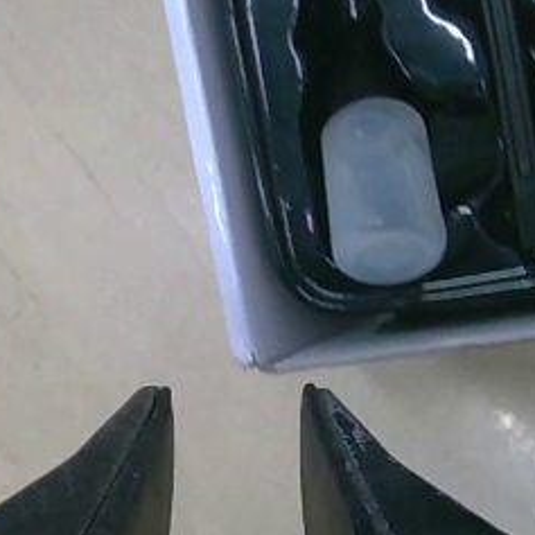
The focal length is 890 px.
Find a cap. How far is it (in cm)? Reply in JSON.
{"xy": [382, 195], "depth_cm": 16.4}
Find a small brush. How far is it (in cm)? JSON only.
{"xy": [495, 14], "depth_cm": 16.0}
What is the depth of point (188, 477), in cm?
26.5
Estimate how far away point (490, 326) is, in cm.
16.2
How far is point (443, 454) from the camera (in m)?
0.23
